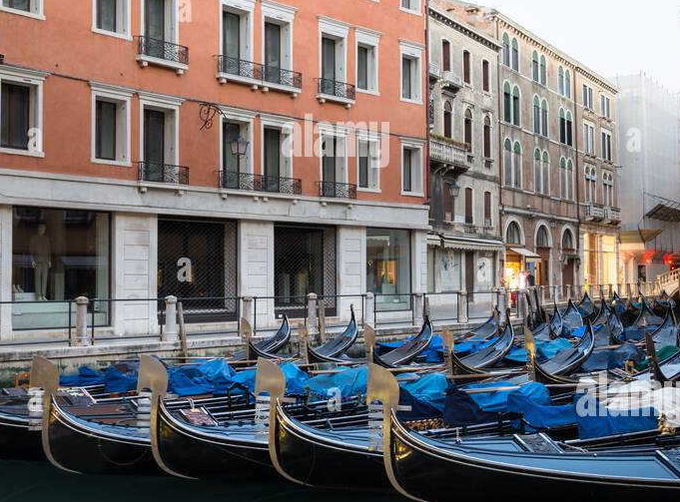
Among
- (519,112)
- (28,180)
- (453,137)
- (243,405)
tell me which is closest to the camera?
(243,405)

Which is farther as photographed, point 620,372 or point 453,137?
point 453,137

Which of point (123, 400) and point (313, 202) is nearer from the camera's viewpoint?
point (123, 400)

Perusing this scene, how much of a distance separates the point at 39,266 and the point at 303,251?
20.1ft

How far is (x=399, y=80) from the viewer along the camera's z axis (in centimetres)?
2215

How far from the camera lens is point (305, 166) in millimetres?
19726

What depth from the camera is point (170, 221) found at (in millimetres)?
17426

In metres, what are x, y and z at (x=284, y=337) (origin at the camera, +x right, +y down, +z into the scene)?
(-0.85, 1.31, 15.16)

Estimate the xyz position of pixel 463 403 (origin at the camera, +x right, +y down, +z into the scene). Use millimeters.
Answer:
(1087, 1335, 8803)

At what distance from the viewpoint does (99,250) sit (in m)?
16.2

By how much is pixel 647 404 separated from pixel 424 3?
53.4ft

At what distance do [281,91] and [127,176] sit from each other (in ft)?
13.7

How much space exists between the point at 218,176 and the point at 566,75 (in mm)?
24798

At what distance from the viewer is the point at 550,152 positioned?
37.1 metres

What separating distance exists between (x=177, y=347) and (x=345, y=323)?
5.42 meters

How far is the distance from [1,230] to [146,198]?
2702 millimetres

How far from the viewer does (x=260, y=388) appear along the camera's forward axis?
8.45 meters

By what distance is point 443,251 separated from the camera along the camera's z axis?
27.9m

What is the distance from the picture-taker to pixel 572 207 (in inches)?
1547

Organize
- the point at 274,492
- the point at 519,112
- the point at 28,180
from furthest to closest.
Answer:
the point at 519,112
the point at 28,180
the point at 274,492

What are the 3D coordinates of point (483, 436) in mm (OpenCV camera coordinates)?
(1235, 1588, 8632)

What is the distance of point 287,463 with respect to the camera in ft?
26.3

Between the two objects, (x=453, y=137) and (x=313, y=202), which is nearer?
(x=313, y=202)
